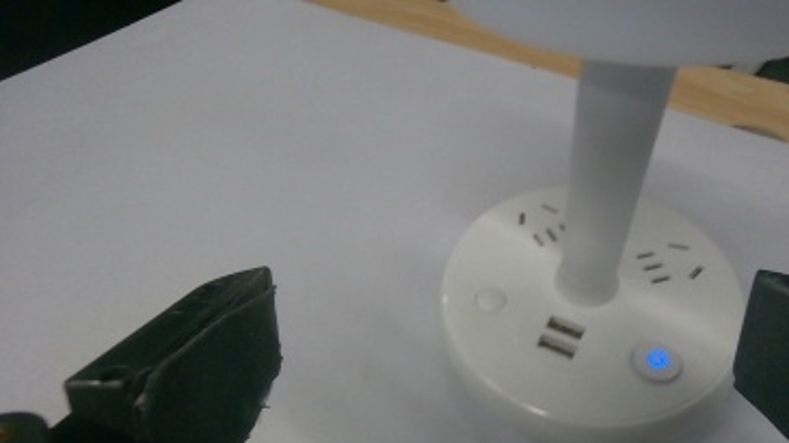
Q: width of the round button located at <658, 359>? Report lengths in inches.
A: 0.6 in.
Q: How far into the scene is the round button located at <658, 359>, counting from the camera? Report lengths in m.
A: 0.160 m.
